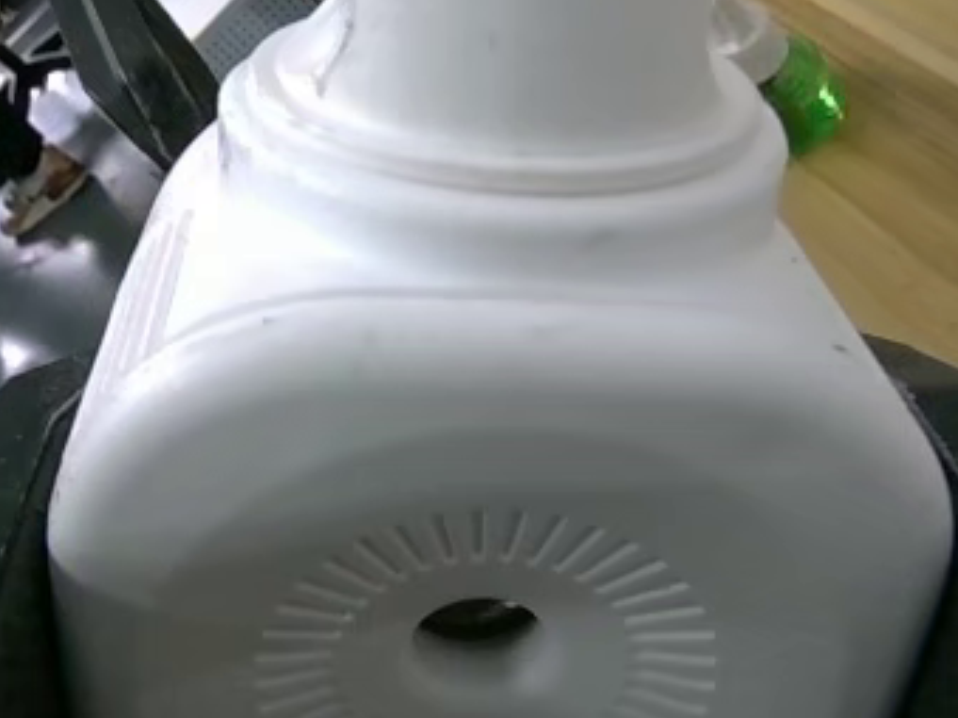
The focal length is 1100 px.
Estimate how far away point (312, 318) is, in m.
0.06
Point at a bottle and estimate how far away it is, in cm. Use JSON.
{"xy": [501, 521], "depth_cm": 6.5}
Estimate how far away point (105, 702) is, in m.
0.07
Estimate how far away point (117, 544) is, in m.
0.06
